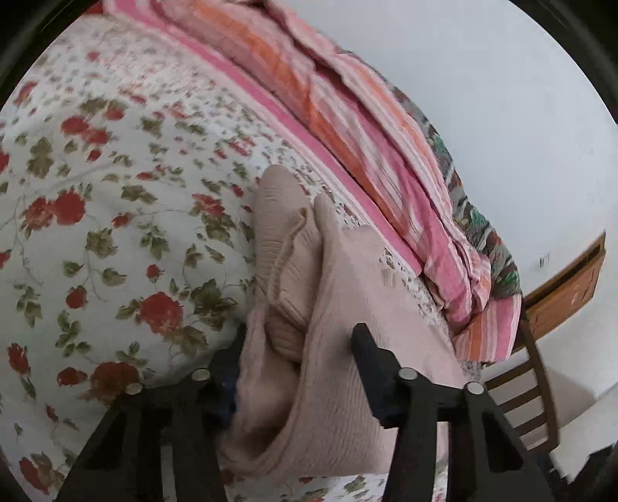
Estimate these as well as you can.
Along the viewing direction, how far away is the striped quilt at (371, 128) in cm? A rough figure will do. Tell me briefly. 38 cm.
Along the viewing direction, how far away is the folded pink sweater at (328, 348) in cm? A rough figure will do. Tell me briefly. 9 cm.
Along the viewing direction, how far away is pixel (438, 163) in cm? A rough figure will do. Tell me briefly. 52 cm.
